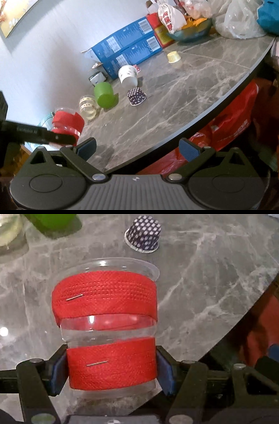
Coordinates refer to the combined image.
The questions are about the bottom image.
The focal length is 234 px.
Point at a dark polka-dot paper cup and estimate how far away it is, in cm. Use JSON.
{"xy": [143, 233], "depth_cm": 27.9}
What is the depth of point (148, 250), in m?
0.300
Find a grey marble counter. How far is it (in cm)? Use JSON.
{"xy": [205, 269], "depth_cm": 30.8}
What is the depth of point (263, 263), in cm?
35.3
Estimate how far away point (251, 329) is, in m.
0.603
